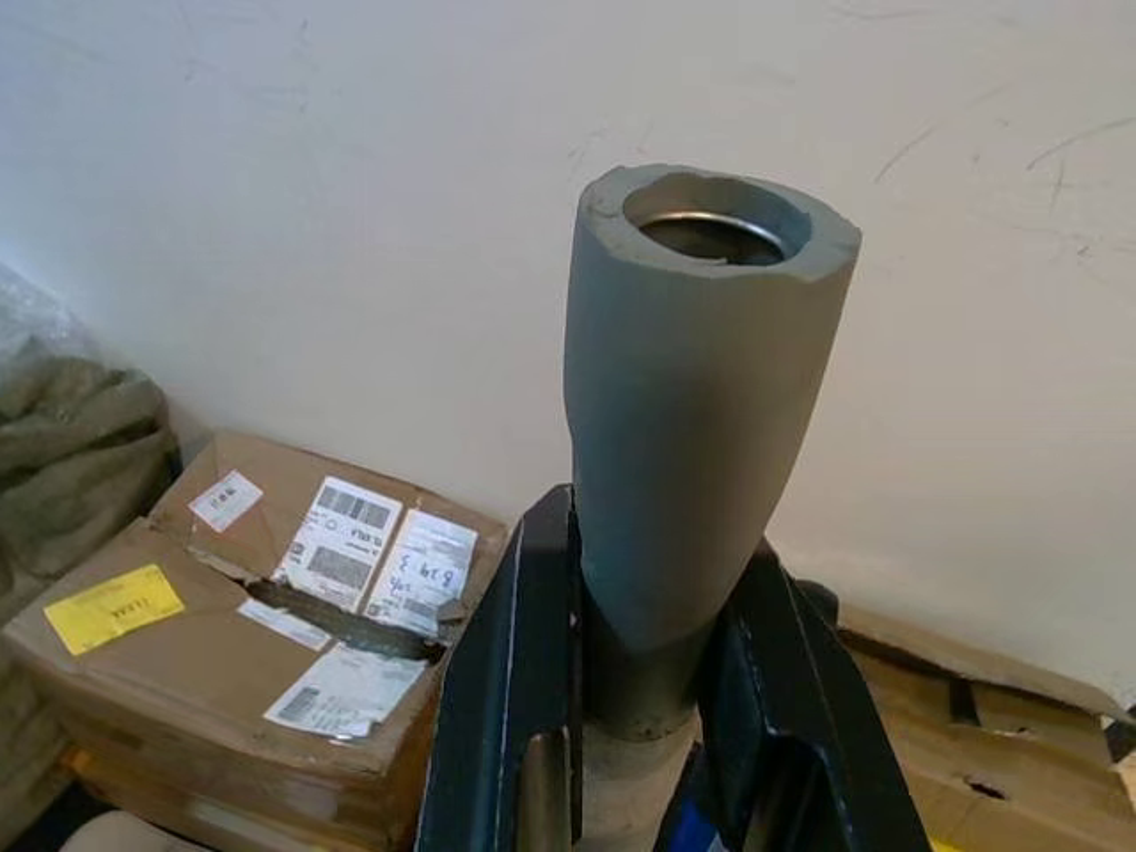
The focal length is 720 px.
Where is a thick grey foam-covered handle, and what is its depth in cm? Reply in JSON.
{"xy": [696, 355], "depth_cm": 5.6}
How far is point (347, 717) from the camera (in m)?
0.632
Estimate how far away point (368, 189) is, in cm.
60.3
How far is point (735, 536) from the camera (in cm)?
6.6
